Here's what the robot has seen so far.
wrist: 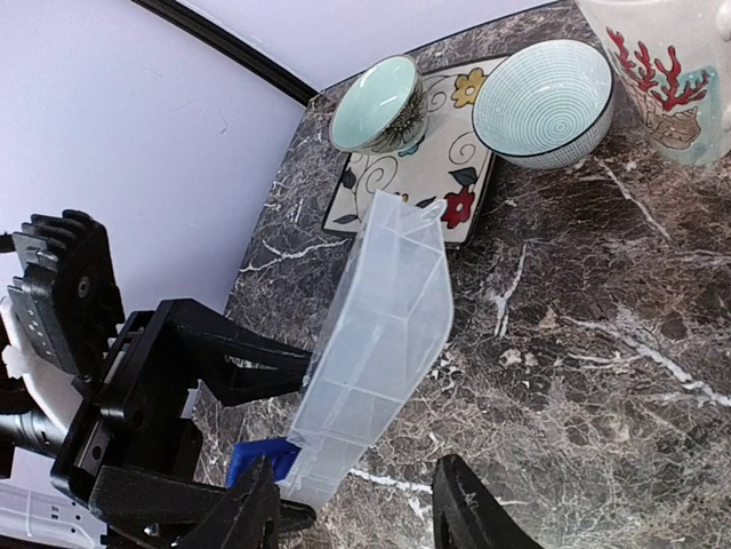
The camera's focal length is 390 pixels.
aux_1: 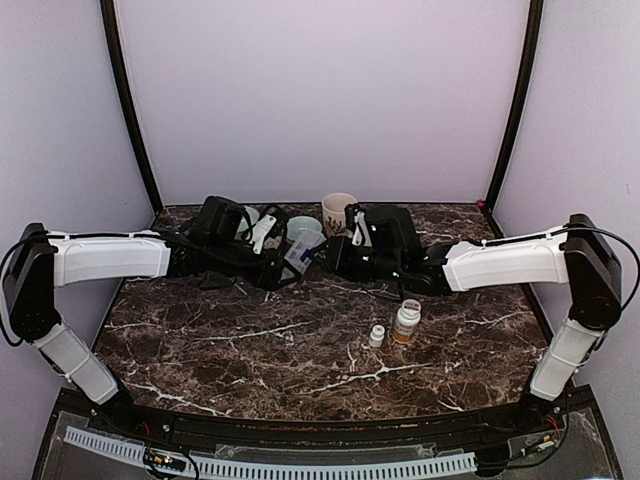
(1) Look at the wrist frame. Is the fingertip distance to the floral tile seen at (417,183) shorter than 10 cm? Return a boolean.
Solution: False
